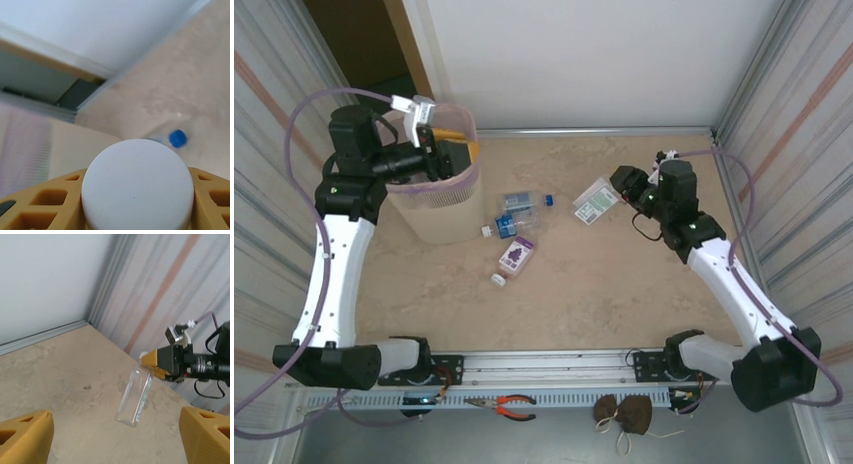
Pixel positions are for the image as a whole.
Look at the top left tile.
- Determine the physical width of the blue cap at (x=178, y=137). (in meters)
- ~0.03 metres
